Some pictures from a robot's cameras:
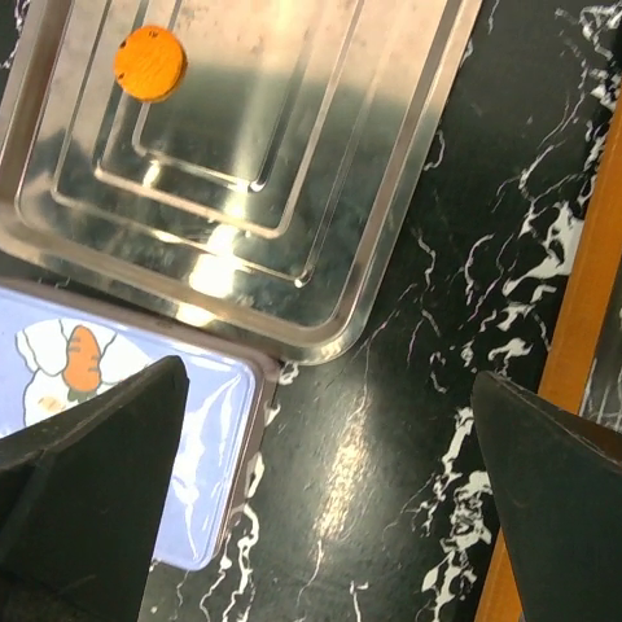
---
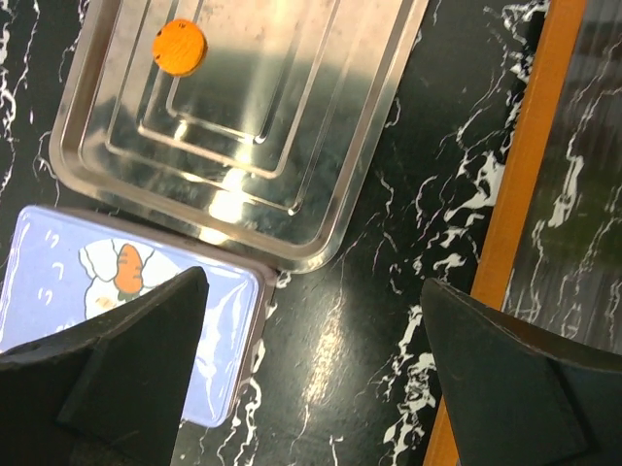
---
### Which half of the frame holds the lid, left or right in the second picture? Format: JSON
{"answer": "left"}

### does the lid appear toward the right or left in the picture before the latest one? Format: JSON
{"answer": "left"}

